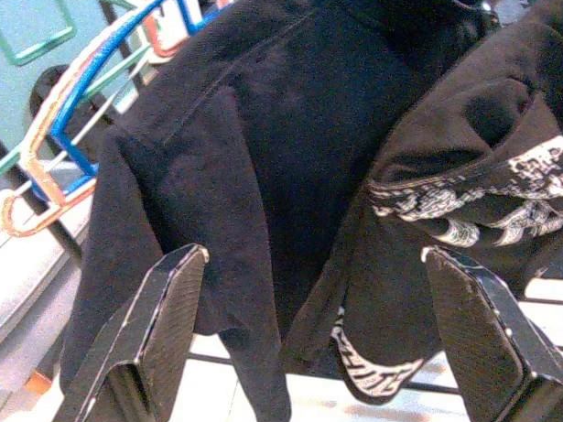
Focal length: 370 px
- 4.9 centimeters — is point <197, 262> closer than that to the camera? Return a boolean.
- false
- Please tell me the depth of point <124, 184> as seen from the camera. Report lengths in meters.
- 0.170 meters
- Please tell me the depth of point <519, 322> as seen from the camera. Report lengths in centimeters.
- 7.3 centimeters
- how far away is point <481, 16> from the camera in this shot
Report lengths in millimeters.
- 232 millimeters
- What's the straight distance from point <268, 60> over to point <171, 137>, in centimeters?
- 5.9 centimeters
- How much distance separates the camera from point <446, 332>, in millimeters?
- 97 millimeters
